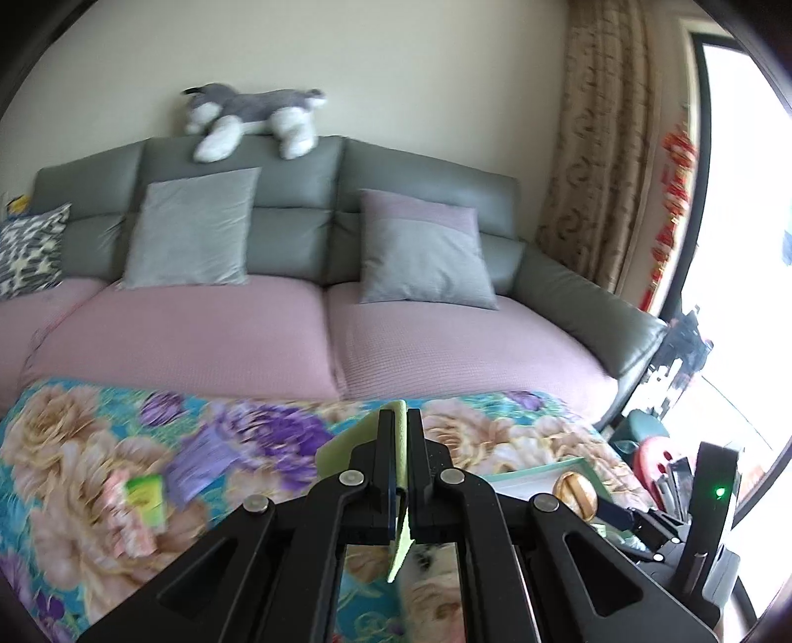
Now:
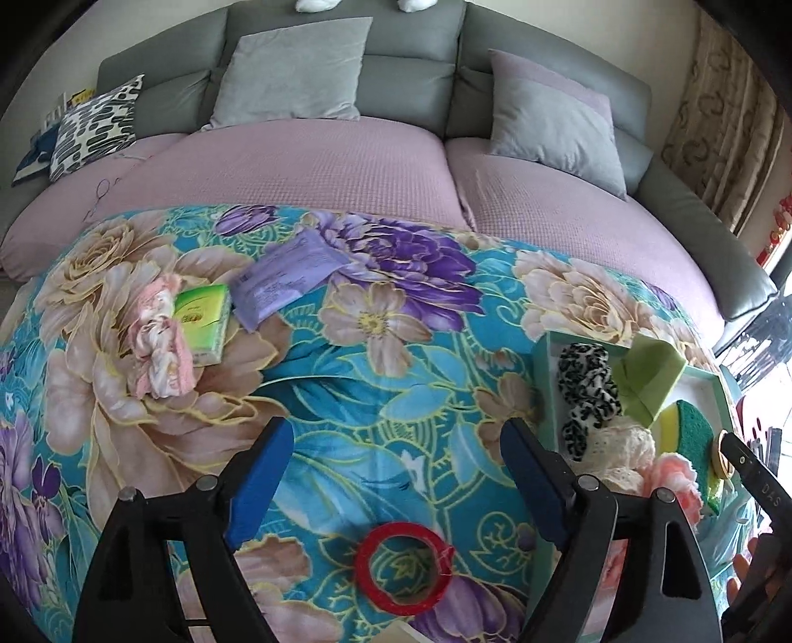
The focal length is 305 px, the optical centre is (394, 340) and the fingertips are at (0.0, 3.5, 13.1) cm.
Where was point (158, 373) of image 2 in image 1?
[129, 542]
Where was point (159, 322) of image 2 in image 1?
[122, 507]
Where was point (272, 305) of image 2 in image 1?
[193, 491]
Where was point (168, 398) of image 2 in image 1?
[138, 557]
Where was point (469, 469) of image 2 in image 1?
[343, 589]
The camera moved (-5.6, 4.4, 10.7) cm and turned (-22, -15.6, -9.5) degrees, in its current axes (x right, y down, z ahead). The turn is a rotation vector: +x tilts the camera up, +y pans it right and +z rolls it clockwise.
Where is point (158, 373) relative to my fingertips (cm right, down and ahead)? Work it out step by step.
Match in image 1: (129, 542)
Lens distortion: too large to triangulate
Depth by eye ≈ 14.6 cm
Right of the camera ≈ -14.6 cm
Down from the camera ≈ 2.1 cm
From the fingertips = (right, down, depth) - fingertips = (-14.6, 2.1, 14.6) - (0.0, 3.5, 13.1) = (-14.6, -1.4, 1.5) cm
Is that point where the fingertips would close? no
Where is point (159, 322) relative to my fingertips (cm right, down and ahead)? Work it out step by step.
Match in image 1: (122, 507)
Lens distortion: too large to triangulate
Depth by eye ≈ 15.5 cm
Right of the camera ≈ -15.4 cm
Down from the camera ≈ -1.2 cm
From the fingertips = (right, down, depth) - fingertips = (-15.4, -1.2, 15.5) - (0.0, 3.5, 13.1) = (-15.4, -4.7, 2.4) cm
Is that point where the fingertips would close? no
